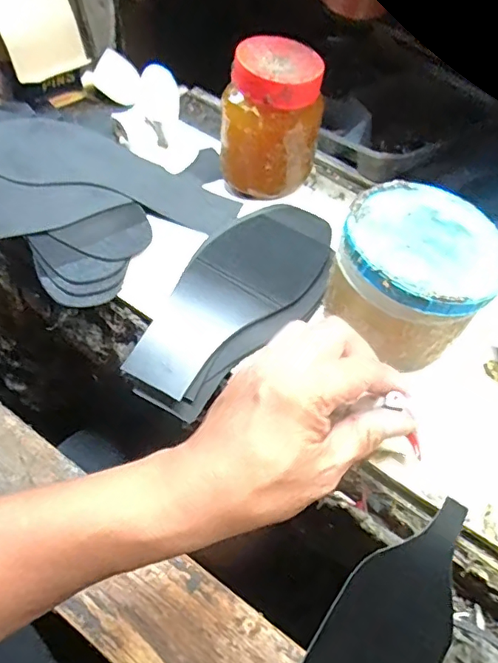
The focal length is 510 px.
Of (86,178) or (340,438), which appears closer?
(340,438)

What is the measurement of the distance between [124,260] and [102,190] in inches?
3.00

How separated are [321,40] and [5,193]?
45.4 cm

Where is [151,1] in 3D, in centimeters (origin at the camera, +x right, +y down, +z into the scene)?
(-10.2, -34.5, 53.3)

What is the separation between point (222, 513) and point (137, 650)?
187 millimetres

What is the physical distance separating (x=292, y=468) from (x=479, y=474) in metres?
0.147

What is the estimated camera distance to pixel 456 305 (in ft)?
0.968

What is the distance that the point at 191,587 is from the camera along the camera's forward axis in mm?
398

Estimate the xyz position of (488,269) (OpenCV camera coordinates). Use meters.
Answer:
(0.148, -0.038, 0.315)

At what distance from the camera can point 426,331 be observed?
320mm

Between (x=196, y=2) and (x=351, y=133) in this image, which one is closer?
(x=351, y=133)

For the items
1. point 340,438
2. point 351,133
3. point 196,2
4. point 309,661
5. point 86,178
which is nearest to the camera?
point 309,661

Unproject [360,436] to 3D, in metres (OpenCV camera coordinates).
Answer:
(0.062, 0.058, 0.282)

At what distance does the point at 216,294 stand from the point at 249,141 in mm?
130

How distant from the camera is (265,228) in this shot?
42.1cm

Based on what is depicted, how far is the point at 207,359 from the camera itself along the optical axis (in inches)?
13.98

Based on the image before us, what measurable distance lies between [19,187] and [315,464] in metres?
0.333

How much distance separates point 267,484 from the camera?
255 mm

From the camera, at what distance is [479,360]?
377 mm

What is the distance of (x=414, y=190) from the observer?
1.151ft

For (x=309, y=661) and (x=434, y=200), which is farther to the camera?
(x=434, y=200)

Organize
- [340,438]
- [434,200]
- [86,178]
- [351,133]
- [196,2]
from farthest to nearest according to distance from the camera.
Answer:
[196,2] > [351,133] > [86,178] > [434,200] > [340,438]

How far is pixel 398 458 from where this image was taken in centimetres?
33.2
